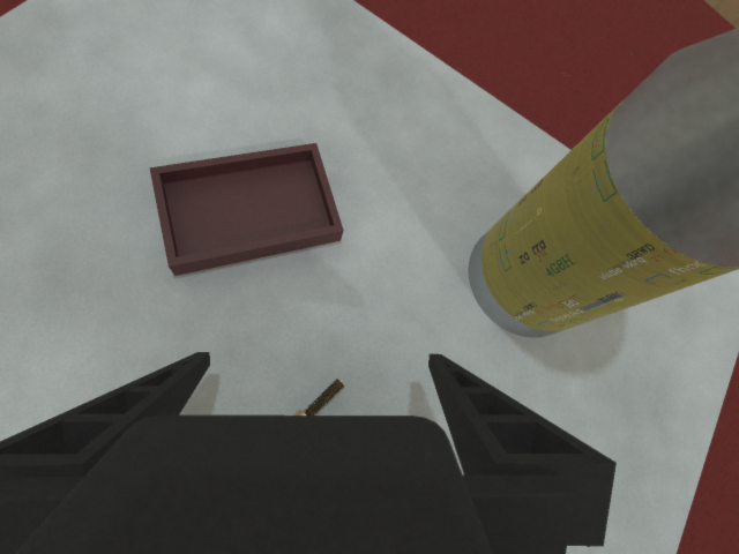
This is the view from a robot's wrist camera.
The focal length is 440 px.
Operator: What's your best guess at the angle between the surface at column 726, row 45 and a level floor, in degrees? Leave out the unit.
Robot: 64
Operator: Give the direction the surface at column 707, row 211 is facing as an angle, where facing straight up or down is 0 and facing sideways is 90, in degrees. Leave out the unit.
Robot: 89
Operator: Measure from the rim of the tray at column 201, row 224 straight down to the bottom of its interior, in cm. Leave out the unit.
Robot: 0.8
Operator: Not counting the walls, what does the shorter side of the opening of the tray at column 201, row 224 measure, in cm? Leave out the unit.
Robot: 3.9
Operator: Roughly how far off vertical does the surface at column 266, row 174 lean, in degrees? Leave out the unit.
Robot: 90
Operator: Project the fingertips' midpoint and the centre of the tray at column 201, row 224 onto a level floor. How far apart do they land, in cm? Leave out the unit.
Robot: 7.7
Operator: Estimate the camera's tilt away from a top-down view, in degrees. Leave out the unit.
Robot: 22
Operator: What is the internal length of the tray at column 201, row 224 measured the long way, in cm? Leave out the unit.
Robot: 6.6
